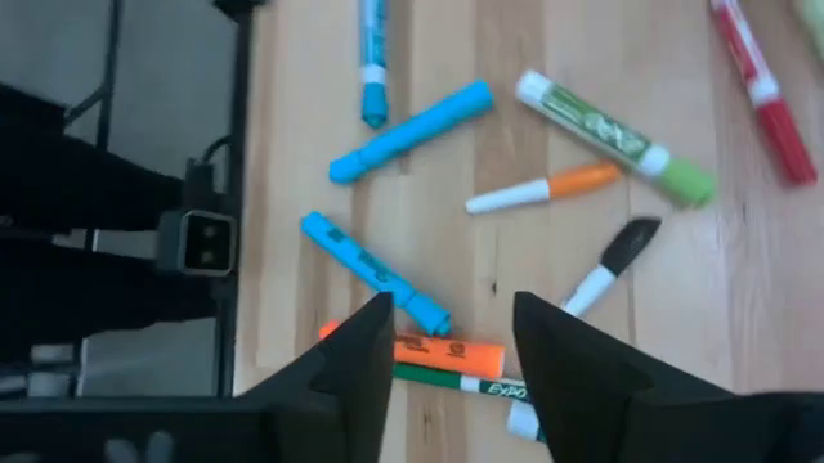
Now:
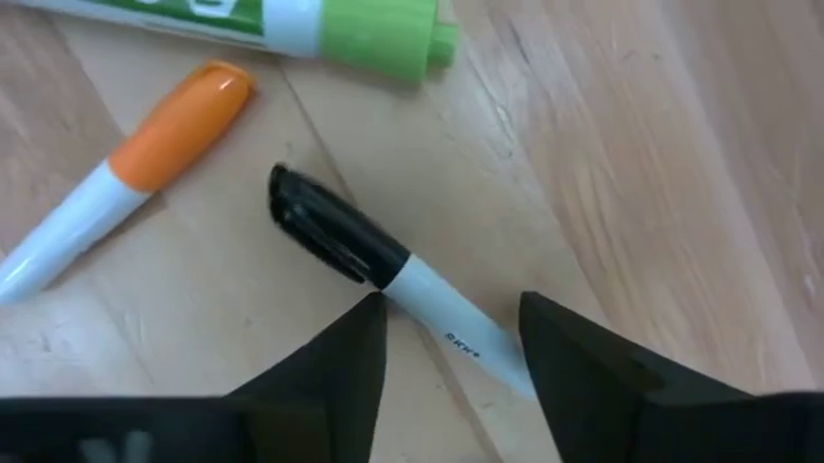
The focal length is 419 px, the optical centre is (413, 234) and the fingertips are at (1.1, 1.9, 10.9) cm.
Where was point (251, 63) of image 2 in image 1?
[619, 169]
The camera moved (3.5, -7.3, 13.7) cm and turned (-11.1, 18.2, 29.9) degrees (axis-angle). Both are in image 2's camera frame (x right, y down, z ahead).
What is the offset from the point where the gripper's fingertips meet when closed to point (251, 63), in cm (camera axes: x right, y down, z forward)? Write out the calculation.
In image 1: (619, 169)
Lens distortion: small
Corrected for the turn = (619, 169) rotated by (11.1, -18.2, -29.9) degrees = (408, 33)
Shift in x = 408 - 251 = 157 px
Pixels from centre = 408 - 413 = -5 px
Depth = (focal length * move right - pixels from centre * move ahead) / shift = (419 * 3.5 - (-5) * 13.7) / 157 = (1466.5 - (-68.5)) / 157 = 1535 / 157 = 9.8 cm
Right of the camera = (x - centre x) * depth / focal length = (251 - 413) * 9.8 / 419 = -3.8 cm
Down from the camera = (y - centre y) * depth / focal length = (63 - 234) * 9.8 / 419 = -4.0 cm
Offset = (right, down, depth) - fingertips = (-3.8, -4.0, 9.8) - (1.1, 1.9, 10.9) = (-4.9, -5.9, -1.1) cm
Between the fingers? no
